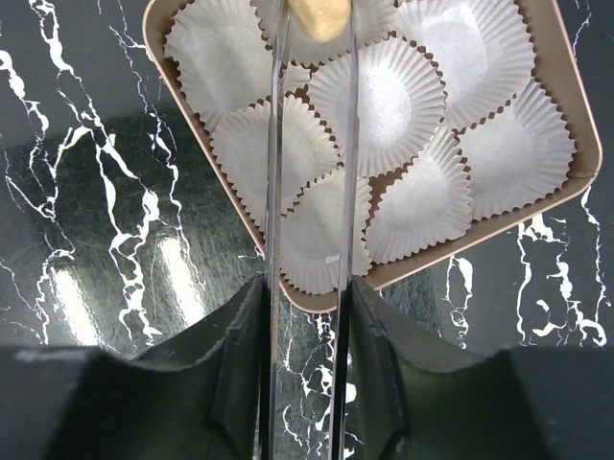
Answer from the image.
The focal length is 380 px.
- the point at (41, 231) distance to camera: 26.1 centimeters
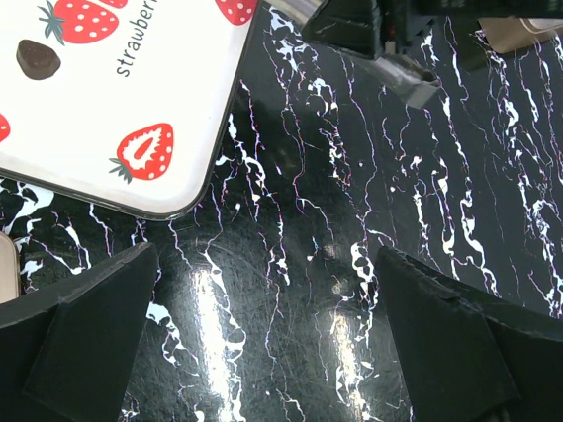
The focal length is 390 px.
- the point at (198, 411) distance to camera: 32.9 centimeters
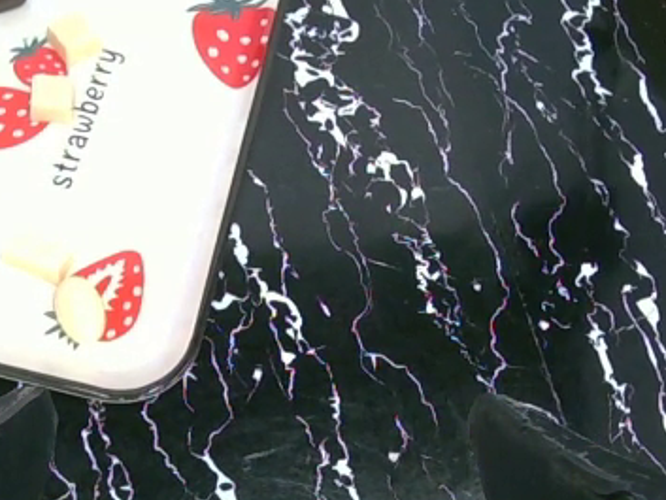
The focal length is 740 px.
- the point at (346, 291) distance to camera: 45.2 centimeters
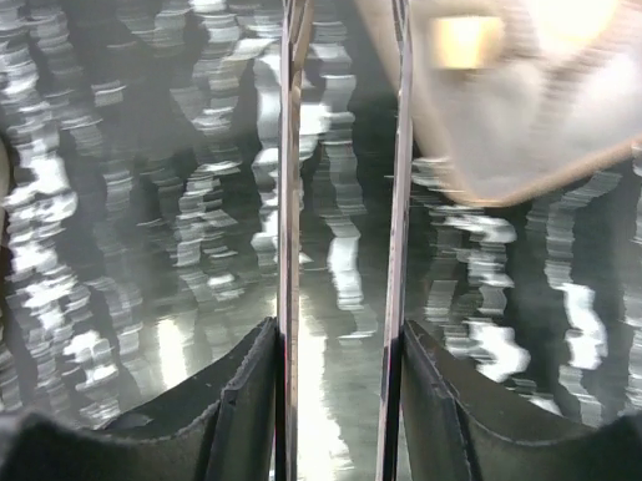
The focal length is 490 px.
- the point at (470, 450) distance to camera: 6.3 centimeters
